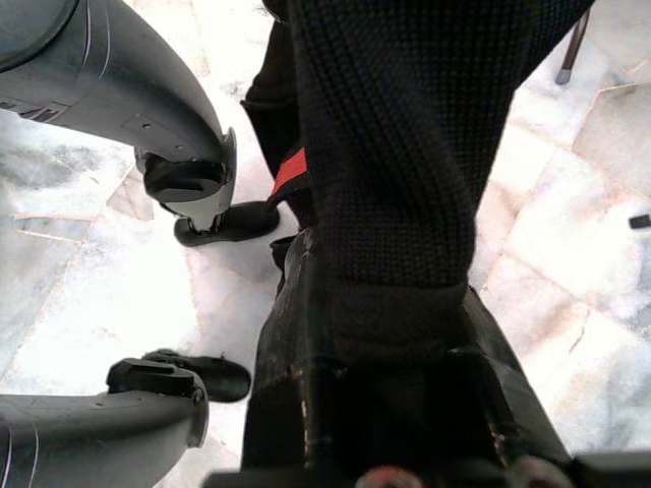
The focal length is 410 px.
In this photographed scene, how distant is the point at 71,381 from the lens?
68.0 centimetres

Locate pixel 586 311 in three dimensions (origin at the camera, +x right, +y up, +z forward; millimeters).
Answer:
(489, -131, 754)

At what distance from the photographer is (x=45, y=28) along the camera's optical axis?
0.191m

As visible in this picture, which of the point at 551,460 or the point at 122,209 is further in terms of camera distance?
the point at 122,209

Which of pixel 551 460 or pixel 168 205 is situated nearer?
pixel 551 460

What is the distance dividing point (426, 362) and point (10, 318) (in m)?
0.842

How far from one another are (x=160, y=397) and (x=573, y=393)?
2.324ft

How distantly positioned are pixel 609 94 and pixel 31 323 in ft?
3.954

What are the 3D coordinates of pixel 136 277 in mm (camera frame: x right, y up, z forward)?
(-327, -62, 708)

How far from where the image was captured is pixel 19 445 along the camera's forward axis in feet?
0.728

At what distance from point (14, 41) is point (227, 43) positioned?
0.737m

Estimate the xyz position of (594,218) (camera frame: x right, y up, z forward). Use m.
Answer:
(0.531, 0.046, 0.793)

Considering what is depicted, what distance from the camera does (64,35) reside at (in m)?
0.199

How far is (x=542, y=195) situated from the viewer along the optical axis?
80.5cm

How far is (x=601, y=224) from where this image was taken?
0.790m

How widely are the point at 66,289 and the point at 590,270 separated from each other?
0.958 metres

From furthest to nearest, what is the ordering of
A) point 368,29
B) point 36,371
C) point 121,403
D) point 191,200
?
point 36,371
point 191,200
point 121,403
point 368,29

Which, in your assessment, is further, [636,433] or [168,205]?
[636,433]

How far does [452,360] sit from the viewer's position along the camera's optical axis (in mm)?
61

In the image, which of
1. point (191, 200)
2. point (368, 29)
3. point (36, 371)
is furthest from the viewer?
point (36, 371)

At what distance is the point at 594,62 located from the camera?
868 millimetres

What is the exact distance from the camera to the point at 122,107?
25.3 cm

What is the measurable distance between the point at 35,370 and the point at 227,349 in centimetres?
31.8
